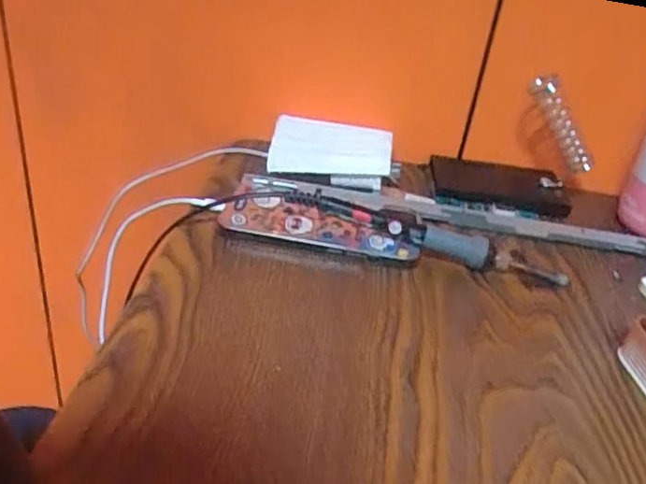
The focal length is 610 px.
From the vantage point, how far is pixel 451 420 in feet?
0.983

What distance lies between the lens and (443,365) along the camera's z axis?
32.6cm

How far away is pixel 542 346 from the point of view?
0.352 meters

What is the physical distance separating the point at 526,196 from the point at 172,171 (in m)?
0.281

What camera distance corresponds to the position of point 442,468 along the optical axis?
277mm

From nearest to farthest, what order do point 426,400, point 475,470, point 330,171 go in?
point 475,470 < point 426,400 < point 330,171

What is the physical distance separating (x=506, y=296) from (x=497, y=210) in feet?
0.313

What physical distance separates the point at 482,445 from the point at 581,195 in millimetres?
275

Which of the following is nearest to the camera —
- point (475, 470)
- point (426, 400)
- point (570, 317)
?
point (475, 470)

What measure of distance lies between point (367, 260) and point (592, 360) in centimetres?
14.6

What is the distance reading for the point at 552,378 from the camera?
1.088ft

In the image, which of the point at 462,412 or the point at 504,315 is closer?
the point at 462,412

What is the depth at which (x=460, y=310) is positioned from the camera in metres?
0.365

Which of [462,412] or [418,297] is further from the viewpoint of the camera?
[418,297]

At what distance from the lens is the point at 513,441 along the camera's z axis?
0.966 feet

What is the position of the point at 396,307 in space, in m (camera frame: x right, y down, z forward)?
(0.044, 0.039, 0.361)

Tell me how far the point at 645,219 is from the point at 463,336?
0.200 meters

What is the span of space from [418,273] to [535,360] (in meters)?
0.089

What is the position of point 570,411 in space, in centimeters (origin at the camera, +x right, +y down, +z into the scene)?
(12.8, 8.8, 31.5)

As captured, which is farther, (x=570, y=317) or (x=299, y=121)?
(x=299, y=121)

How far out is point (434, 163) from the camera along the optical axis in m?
0.498

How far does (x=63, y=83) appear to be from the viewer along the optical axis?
361mm

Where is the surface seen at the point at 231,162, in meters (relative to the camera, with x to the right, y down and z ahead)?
(-0.073, -0.064, 0.486)
